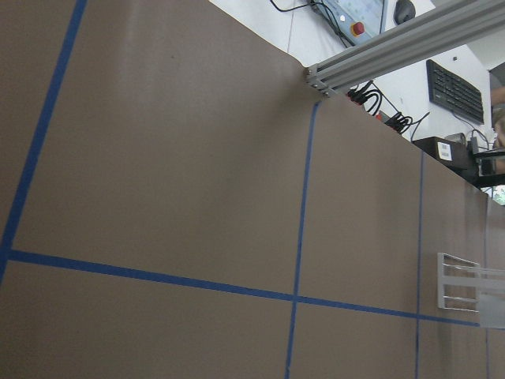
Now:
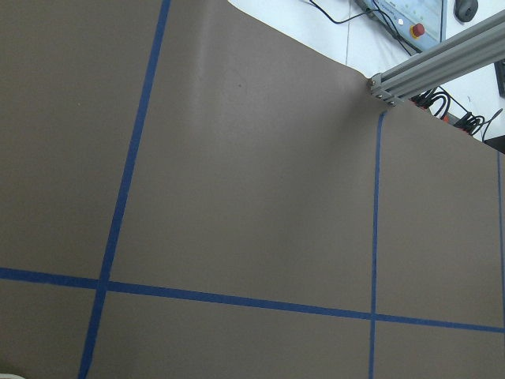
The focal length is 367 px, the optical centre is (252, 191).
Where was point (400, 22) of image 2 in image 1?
[342, 18]
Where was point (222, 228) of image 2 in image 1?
[143, 202]
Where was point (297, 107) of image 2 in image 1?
[231, 87]
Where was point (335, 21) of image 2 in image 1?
[279, 9]
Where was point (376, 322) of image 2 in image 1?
[298, 304]
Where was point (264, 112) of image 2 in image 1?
[197, 87]
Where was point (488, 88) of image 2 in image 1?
[419, 91]
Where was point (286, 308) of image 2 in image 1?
[208, 286]
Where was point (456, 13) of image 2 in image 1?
[395, 18]
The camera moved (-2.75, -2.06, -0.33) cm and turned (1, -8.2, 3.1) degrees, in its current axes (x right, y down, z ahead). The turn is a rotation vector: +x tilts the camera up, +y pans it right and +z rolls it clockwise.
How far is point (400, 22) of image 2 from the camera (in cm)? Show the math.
In image 1: (342, 18)
Lens distortion: small
Corrected for the turn = (342, 18) rotated by (-1, 8.2, -3.1) degrees = (389, 12)
Shift in x = 389 − 400 = -11 px
Pixels from centre = 389 − 252 = 137 px
Depth = (focal length × move right − pixels from centre × move ahead) ÷ shift = (367 × (-2.75) − 137 × (-0.33)) ÷ (-11) = (-1009.25 − (-45.21)) ÷ (-11) = -964.04 ÷ (-11) = 87.6 cm
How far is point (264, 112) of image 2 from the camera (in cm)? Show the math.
In image 1: (197, 87)
Lens distortion: small
Corrected for the turn = (197, 87) rotated by (-1, 8.2, -3.1) degrees = (245, 97)
Shift in x = 245 − 264 = -19 px
Pixels from centre = 245 − 252 = -7 px
Depth = (focal length × move right − pixels from centre × move ahead) ÷ shift = (367 × (-2.75) − (-7) × (-0.33)) ÷ (-19) = (-1009.25 − 2.31) ÷ (-19) = -1011.56 ÷ (-19) = 53.2 cm
